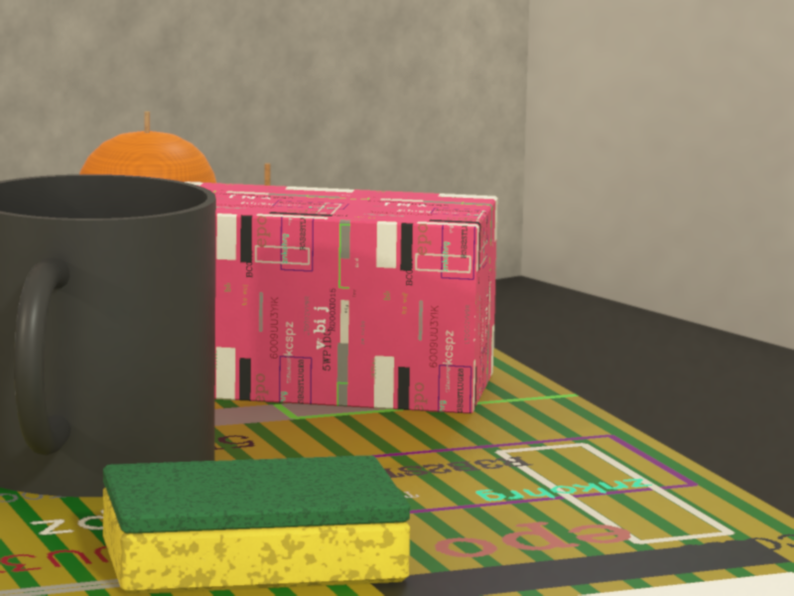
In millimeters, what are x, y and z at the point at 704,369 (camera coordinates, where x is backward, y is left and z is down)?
(-4583, -494, 114)

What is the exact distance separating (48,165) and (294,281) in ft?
11.580

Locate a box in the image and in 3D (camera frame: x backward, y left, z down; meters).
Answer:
[353,297], at (-1.095, 0.017, 0.000)

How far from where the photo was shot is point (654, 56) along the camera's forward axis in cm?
490.8

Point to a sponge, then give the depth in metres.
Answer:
[254,523], 0.880 metres

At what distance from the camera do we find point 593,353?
4.675 metres

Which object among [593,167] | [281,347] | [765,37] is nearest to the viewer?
[281,347]

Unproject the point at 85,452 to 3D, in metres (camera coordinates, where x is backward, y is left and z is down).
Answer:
(-0.976, 0.107, 0.053)

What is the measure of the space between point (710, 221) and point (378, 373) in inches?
149.23

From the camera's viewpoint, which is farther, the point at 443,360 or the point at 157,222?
the point at 443,360

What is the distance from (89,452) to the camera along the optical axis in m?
0.976

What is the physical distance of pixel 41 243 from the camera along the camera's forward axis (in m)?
0.962

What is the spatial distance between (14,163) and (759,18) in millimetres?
1243

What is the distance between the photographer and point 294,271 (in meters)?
1.096

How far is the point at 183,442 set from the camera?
3.258 feet

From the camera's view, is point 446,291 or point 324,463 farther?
point 446,291

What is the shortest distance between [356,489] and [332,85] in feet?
13.213

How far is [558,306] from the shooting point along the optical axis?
5.010 metres

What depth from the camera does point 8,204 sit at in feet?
3.373
